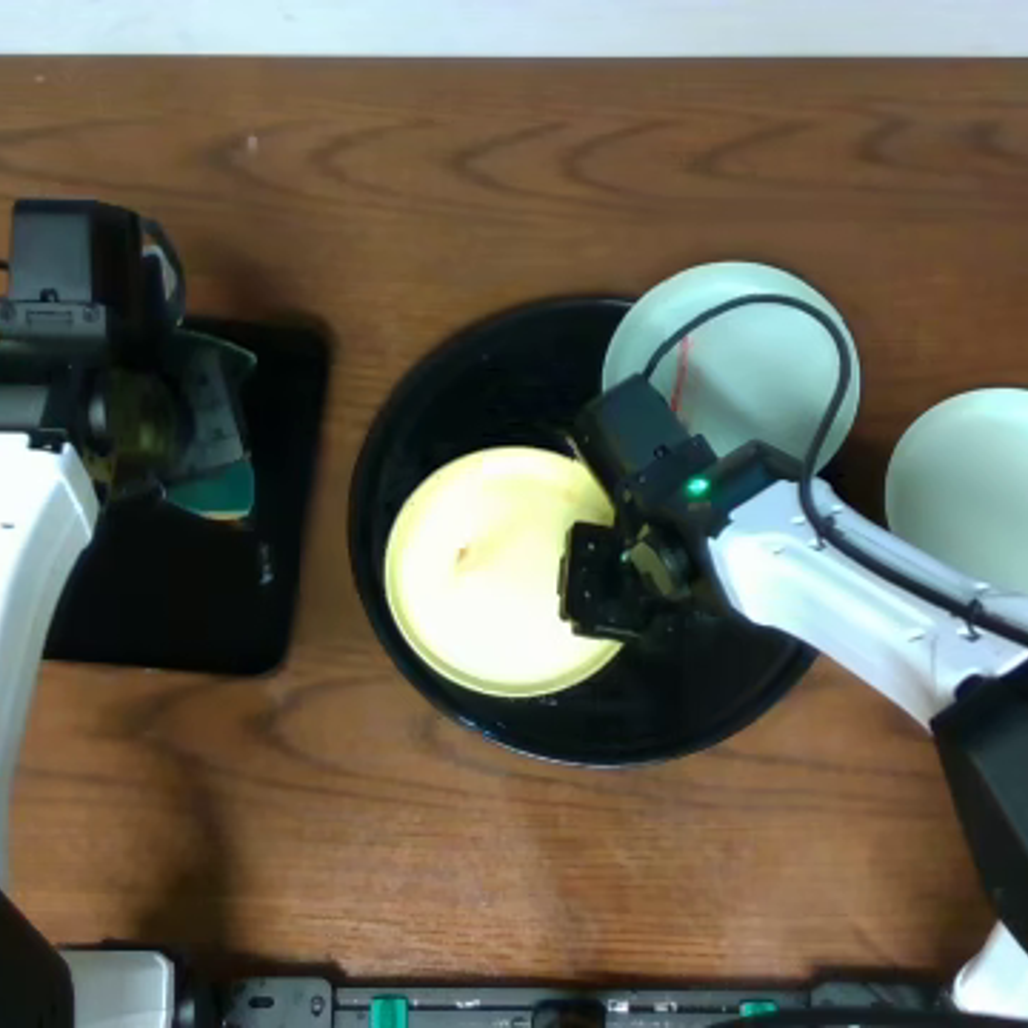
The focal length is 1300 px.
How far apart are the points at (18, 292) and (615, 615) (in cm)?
40.1
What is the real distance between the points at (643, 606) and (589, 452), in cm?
10.4
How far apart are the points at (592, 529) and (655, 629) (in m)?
0.07
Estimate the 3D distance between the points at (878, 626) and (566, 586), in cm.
29.8
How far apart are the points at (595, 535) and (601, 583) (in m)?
0.03
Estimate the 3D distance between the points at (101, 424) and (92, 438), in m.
0.009
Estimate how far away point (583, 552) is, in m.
0.82
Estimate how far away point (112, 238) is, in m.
0.61
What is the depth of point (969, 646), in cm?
49.4
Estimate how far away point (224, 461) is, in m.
0.71
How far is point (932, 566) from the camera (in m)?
0.54
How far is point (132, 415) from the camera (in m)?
0.58
